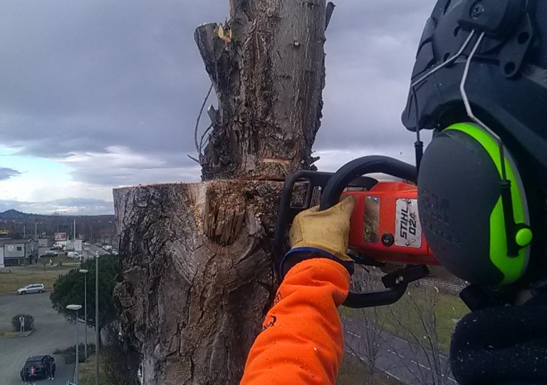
If you stretched a string from the yellow work glove at (320, 233) straight to the surface at (442, 114), how long would it be?
(A) 13 cm (B) 20 cm (C) 46 cm (D) 30 cm
-> B
How do the yellow work glove at (320, 233) and the surface at (442, 114) compare, which is closer to the camera?
(A) the yellow work glove at (320, 233) (B) the surface at (442, 114)
-> B
distance camera the surface at (512, 182)
(A) 49 cm (B) 32 cm
-> A
Please report the distance between the lens and the surface at (377, 238).
(A) 49 cm (B) 33 cm (C) 106 cm (D) 72 cm
-> D
camera to the surface at (303, 65) distance pls
(A) 86 cm (B) 8 cm (C) 39 cm (D) 18 cm
-> A
Compute the norm of the vector from the surface at (377, 238) to the surface at (303, 65).
(A) 29 cm (B) 20 cm (C) 9 cm (D) 14 cm
-> A
